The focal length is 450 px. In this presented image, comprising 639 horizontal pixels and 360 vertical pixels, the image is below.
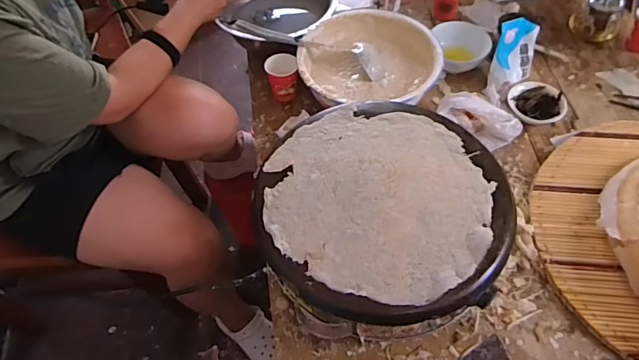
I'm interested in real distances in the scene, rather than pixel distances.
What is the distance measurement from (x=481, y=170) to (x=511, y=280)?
0.205m

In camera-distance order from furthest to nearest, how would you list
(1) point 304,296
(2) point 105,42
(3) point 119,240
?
(2) point 105,42
(3) point 119,240
(1) point 304,296

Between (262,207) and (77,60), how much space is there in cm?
38.5

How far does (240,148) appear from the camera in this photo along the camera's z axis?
1222 millimetres

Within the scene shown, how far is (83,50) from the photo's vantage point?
862 millimetres

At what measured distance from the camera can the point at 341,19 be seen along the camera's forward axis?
106.4 cm

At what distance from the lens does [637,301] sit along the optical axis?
2.294ft

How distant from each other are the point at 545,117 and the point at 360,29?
1.499 ft

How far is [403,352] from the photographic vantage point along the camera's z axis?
27.76 inches

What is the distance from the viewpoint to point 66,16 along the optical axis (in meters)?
0.832

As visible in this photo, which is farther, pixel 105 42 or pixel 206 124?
pixel 105 42

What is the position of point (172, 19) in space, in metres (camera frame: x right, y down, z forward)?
(-0.283, -0.307, 0.870)

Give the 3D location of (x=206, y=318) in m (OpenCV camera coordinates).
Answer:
(-0.327, 0.399, 1.308)

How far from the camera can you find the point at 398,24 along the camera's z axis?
108.0cm

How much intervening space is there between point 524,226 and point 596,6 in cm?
62.4

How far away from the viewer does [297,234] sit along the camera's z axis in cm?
65.8

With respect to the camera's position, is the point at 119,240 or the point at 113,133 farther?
the point at 113,133

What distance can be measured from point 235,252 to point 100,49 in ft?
3.059

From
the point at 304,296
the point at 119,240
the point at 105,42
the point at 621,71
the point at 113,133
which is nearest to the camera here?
the point at 304,296

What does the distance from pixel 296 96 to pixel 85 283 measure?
0.830 m

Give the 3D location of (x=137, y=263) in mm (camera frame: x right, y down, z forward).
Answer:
(-335, 154, 836)

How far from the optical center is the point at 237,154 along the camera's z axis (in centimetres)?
122.2

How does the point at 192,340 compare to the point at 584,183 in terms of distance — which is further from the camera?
the point at 192,340
